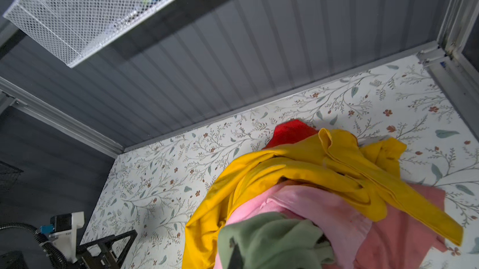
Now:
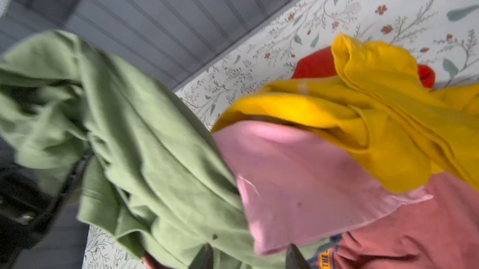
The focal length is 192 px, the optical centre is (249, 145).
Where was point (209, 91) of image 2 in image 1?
[235, 135]
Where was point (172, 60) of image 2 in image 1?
[206, 100]
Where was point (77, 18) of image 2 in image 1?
[143, 56]
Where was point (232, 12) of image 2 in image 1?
[268, 78]
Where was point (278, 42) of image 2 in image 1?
[302, 111]
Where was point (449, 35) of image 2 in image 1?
[436, 148]
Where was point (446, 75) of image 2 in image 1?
[434, 177]
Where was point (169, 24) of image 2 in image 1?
[215, 76]
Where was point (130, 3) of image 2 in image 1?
[190, 56]
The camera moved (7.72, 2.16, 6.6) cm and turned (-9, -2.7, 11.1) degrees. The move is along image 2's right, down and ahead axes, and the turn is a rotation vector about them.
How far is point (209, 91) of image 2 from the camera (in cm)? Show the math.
Match in image 1: (235, 135)
Lens distortion: small
Without the rotation = (235, 135) rotated by (9, 2.7, -11.1) degrees = (239, 107)
Disparity in x = 239 - 209 = 30 px
Pixels from centre = 239 - 249 = -10 px
Depth = (focal length * move right - pixels from centre * move ahead) / disparity = (192 * 7.72 - (-10) * 6.6) / 30 = (1482.24 - (-66)) / 30 = 1548.24 / 30 = 51.6 cm
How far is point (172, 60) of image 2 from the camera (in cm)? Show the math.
Match in image 1: (206, 100)
Lens distortion: small, but non-square pixels can throw off triangulation
Depth: about 56.5 cm
